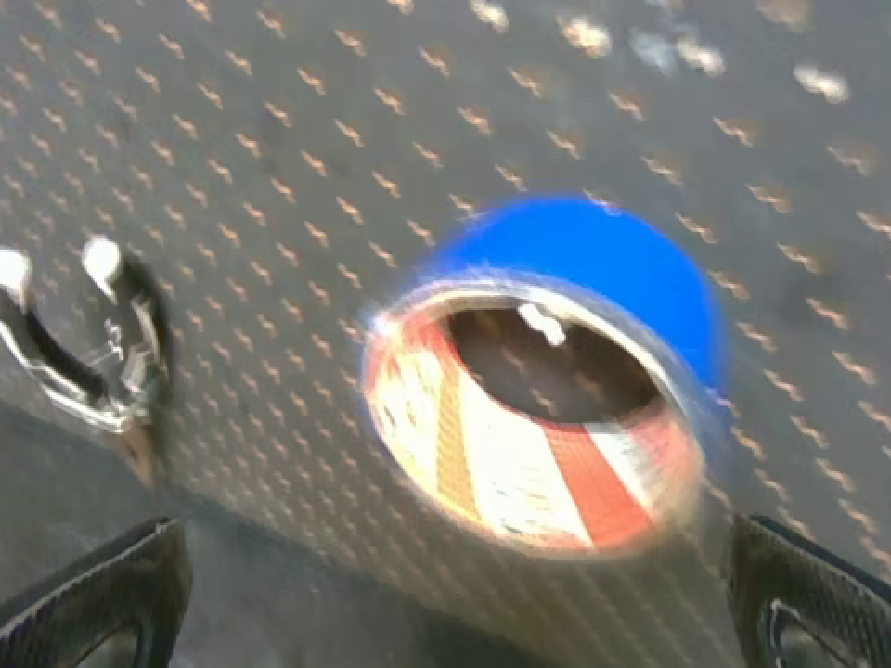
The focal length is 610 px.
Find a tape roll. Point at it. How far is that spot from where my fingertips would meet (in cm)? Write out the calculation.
Where the fingertips would meet: at (459, 526), depth ≈ 9.9 cm
Tape roll: at (544, 260), depth ≈ 13.8 cm
Ahead = object depth − fingertip depth = 13.8 − 9.9 = 3.9 cm
Right of the fingertips ≈ 2.0 cm
Down from the fingertips ≈ -4.9 cm
Straight-line distance = √(ahead² + right² + down²) = √(3.9² + 2.0² + (-4.9)²) = 6.6 cm
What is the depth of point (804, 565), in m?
0.08
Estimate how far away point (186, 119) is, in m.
0.21
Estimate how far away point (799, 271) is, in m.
0.15
